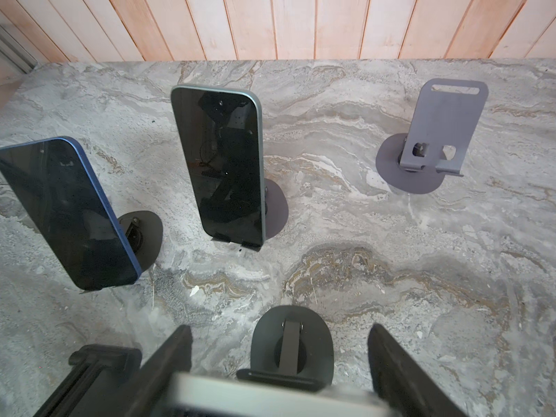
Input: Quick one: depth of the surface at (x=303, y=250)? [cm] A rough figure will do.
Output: 27 cm
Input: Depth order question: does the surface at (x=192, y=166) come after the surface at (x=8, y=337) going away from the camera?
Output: no
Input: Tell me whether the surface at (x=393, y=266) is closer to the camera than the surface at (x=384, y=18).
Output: yes
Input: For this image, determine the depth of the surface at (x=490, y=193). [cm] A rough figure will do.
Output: 27 cm
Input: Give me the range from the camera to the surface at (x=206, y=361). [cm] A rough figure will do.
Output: 24 cm
